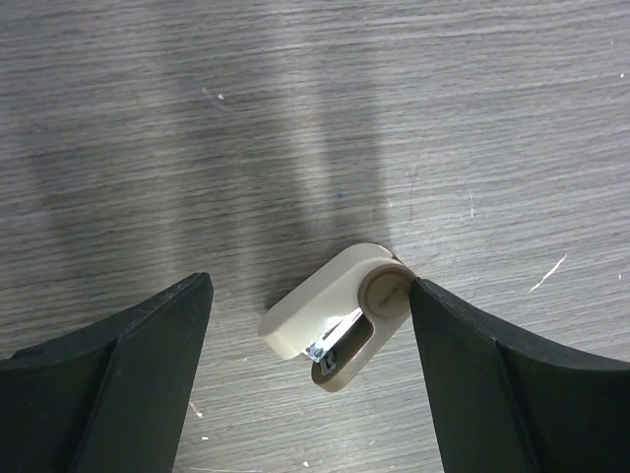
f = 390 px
### Give me the range from the camera to the beige stapler at <335, 313>. (in cm) No need to be exact.
About 15 cm.

### Estimate the distance that separates the beige stapler at <335, 313> and the surface at <355, 180>. (in cm) No need to be exact.
About 6 cm.

### How much distance separates the camera from the surface at <128, 72>? (in cm) No need to be exact.
About 14 cm.

